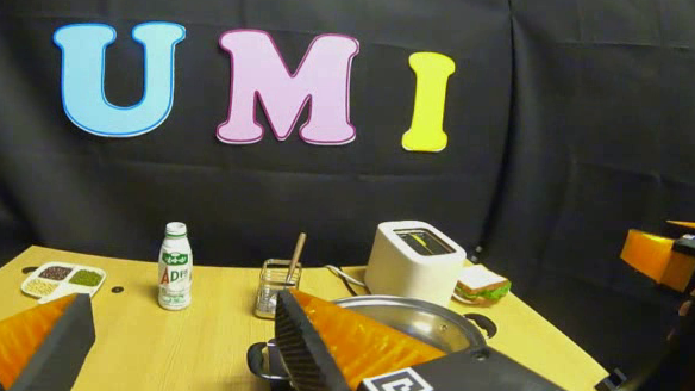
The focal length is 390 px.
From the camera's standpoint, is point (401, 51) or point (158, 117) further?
point (401, 51)

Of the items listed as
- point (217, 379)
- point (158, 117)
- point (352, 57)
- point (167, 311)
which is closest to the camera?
point (217, 379)

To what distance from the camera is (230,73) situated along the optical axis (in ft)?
2.710

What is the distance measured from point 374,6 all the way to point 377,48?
0.428 ft

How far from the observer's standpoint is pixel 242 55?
2.698 feet

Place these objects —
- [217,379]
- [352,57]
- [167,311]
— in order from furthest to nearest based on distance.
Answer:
1. [352,57]
2. [167,311]
3. [217,379]

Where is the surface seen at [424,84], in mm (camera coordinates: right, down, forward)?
(227, -320, 997)

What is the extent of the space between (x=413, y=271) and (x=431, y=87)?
1.912 feet

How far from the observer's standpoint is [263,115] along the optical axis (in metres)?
0.875

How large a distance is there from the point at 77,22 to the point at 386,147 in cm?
87.4

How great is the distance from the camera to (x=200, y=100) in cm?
81.8

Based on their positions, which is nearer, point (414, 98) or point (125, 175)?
point (125, 175)

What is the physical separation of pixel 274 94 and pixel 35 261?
75.1cm

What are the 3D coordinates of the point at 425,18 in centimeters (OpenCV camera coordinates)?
(26.2, -52.4, 96.5)

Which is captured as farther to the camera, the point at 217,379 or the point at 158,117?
the point at 158,117

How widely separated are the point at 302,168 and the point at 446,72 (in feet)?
1.680

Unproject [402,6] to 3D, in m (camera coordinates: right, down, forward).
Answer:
(0.197, -0.554, 0.936)

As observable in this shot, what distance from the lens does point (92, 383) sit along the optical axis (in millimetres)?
410

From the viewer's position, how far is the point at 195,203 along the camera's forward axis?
34.40 inches

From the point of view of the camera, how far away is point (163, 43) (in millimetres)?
752

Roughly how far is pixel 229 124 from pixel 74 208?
46.2 centimetres

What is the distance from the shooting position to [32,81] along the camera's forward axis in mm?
642

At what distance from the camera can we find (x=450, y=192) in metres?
1.101
